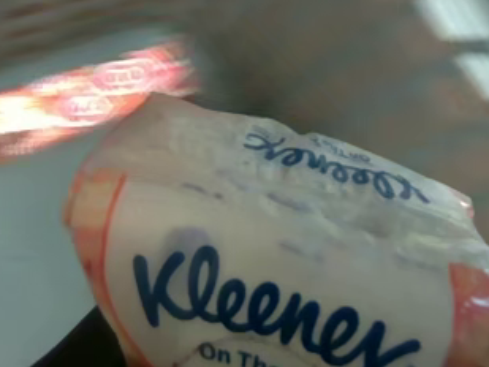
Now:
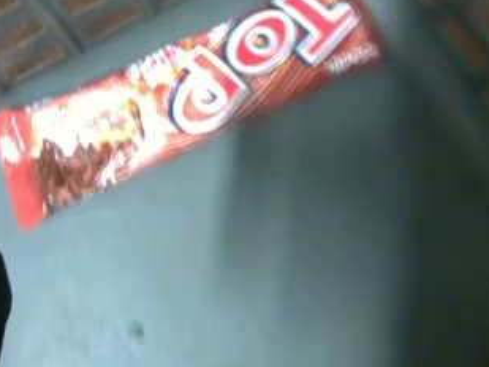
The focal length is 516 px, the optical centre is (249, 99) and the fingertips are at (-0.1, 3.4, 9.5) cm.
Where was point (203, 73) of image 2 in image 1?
[81, 91]
